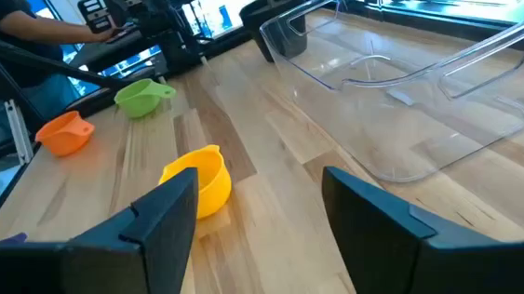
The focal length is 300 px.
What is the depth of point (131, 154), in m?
0.474
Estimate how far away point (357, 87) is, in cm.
20.5
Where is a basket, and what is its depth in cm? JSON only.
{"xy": [412, 93], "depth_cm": 21.0}
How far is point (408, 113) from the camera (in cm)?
31.9
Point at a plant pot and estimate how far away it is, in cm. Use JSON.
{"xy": [258, 13], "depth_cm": 49.8}
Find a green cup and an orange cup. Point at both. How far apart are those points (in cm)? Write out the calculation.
Green cup: at (138, 98), depth ≈ 55.0 cm
Orange cup: at (65, 132), depth ≈ 55.2 cm
Offset in the image plane ≈ 14.9 cm
Depth offset = 55.2 - 55.0 = 0.2 cm
Distance = sqrt(offset in the image plane^2 + depth offset^2) = sqrt(14.9^2 + 0.2^2) = 14.9 cm
